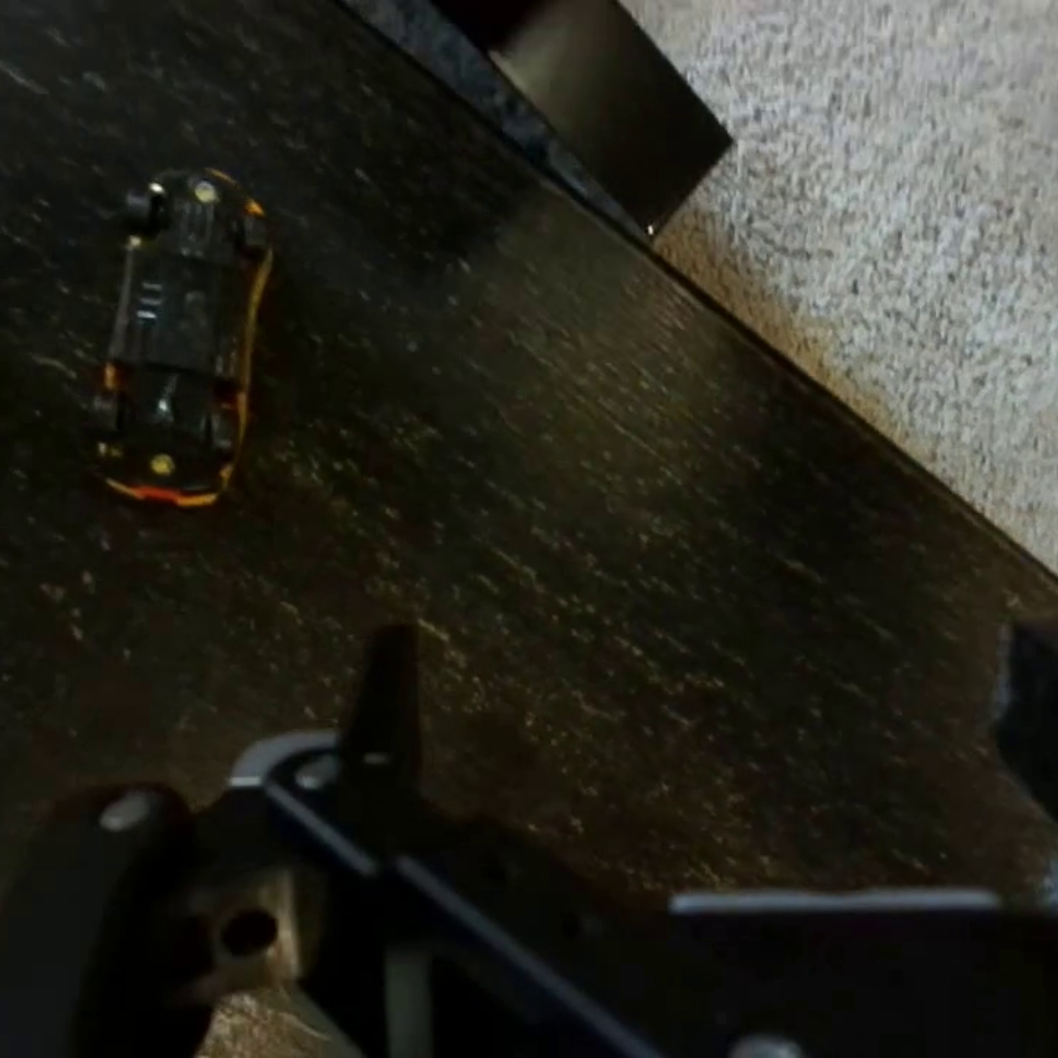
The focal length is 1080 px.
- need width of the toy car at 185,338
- 3.0 cm
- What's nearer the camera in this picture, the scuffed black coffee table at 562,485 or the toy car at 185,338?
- the toy car
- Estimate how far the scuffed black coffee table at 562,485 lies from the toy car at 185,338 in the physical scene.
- 9.6 cm
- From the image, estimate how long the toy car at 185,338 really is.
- 7.5 cm
